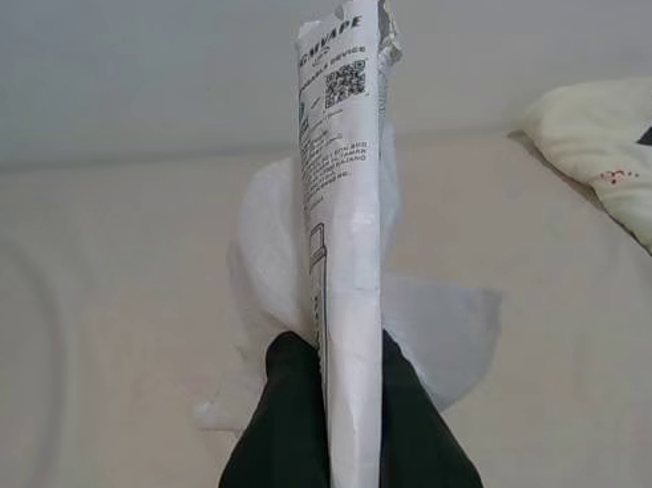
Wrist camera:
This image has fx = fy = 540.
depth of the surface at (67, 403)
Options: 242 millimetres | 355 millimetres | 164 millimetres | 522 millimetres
522 millimetres
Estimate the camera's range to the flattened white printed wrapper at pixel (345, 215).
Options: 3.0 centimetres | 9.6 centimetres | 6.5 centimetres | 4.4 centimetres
9.6 centimetres
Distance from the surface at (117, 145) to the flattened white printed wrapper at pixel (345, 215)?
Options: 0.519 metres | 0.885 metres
0.885 metres
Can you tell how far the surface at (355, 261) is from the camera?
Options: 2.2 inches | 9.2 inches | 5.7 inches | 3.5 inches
3.5 inches
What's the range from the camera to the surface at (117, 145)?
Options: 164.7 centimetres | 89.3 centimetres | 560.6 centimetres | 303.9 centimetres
89.3 centimetres
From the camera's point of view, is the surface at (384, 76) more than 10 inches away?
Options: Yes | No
No
